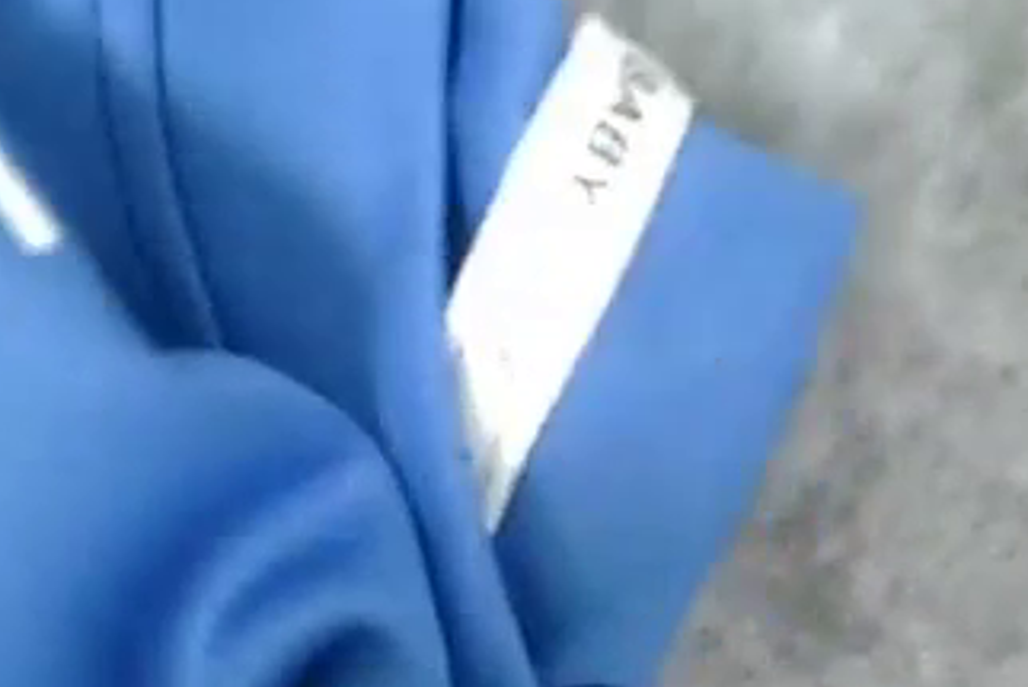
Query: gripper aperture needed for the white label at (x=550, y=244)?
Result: ~12 millimetres
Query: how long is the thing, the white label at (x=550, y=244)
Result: ~34 millimetres
